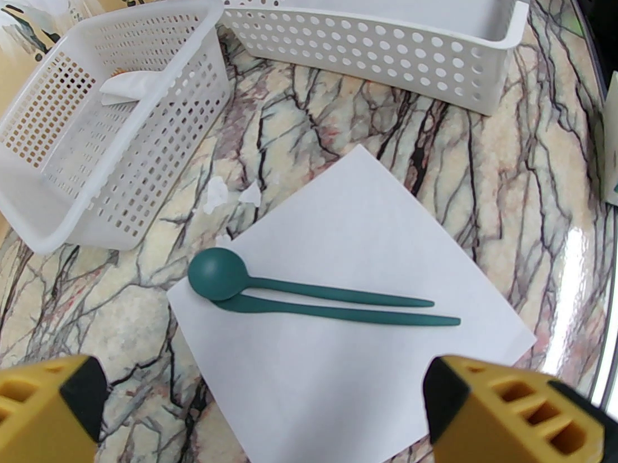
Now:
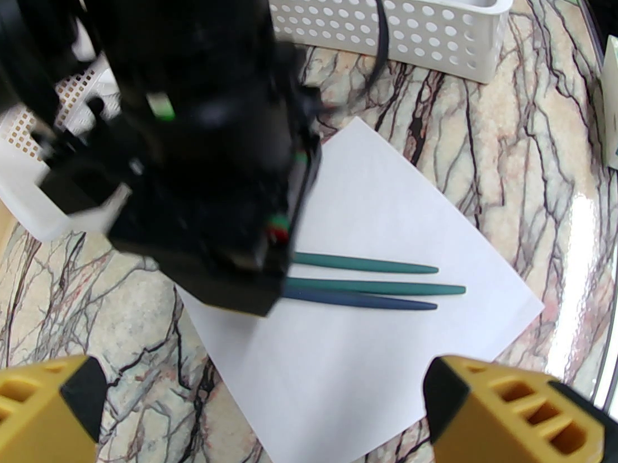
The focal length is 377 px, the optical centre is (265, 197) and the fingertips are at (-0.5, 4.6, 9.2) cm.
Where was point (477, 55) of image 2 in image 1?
[483, 88]
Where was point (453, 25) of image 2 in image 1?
[461, 57]
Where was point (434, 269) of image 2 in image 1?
[429, 303]
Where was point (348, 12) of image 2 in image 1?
[356, 37]
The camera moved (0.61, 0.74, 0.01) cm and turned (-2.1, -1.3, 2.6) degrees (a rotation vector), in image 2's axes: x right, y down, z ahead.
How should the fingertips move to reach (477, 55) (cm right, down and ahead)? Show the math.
Same point in image 1: (483, 88)
Lens distortion: too large to triangulate
Estimated depth ≈ 21.7 cm
Right of the camera ≈ 15.1 cm
Down from the camera ≈ -10.1 cm
From the fingertips = (right, down, depth) − fingertips = (15.1, -10.1, 21.7) − (-0.5, 4.6, 9.2) = (15.6, -14.7, 12.5) cm
Would the fingertips close on that exact spot? no
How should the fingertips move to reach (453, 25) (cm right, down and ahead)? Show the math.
Same point in image 1: (461, 57)
Lens distortion: too large to triangulate
Estimated depth ≈ 20.4 cm
Right of the camera ≈ 12.6 cm
Down from the camera ≈ -11.5 cm
From the fingertips = (right, down, depth) − fingertips = (12.6, -11.5, 20.4) − (-0.5, 4.6, 9.2) = (13.1, -16.1, 11.2) cm
Would the fingertips close on that exact spot? no
